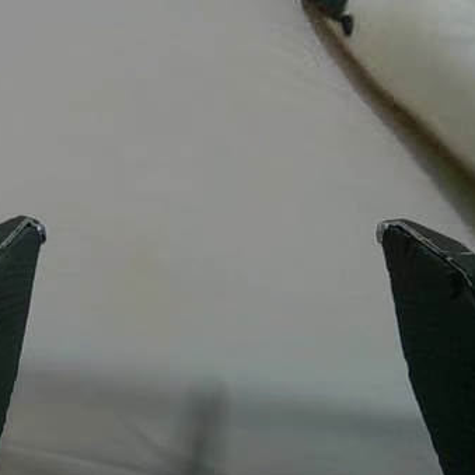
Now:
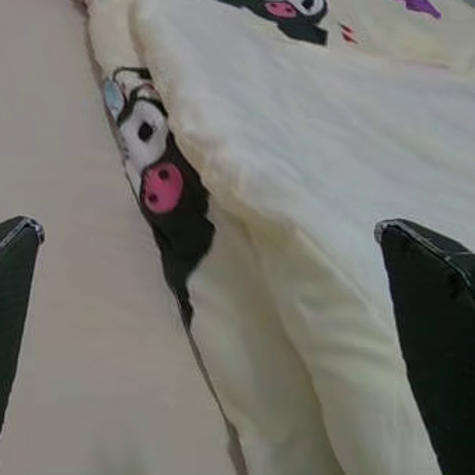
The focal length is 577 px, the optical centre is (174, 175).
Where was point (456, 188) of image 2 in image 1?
out of view
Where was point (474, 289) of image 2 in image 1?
on the gripper
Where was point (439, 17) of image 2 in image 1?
out of view
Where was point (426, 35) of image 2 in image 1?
out of view
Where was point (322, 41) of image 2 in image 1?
out of view
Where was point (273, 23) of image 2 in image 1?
out of view
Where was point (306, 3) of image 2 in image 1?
out of view
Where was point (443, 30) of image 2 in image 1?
out of view
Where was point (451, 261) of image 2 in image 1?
on the gripper
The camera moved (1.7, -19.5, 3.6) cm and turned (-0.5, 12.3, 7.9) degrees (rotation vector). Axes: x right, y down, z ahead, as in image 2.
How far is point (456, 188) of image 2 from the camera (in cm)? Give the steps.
In image 1: out of view, so can't triangulate
Depth by eye ≈ 49.0 cm
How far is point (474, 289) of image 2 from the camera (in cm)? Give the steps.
In image 1: it moves with the camera, so can't triangulate
Depth by eye ≈ 8.1 cm
